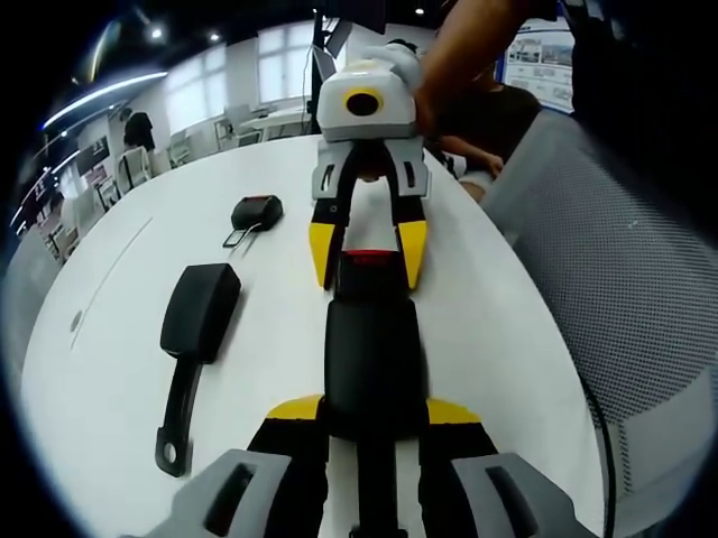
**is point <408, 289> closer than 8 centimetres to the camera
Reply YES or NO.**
NO

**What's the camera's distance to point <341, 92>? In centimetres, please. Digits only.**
12.7

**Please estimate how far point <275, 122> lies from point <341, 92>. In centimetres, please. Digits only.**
198.5

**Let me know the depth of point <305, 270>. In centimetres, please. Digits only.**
19.3

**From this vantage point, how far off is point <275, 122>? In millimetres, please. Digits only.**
1495

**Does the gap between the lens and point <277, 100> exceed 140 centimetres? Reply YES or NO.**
YES

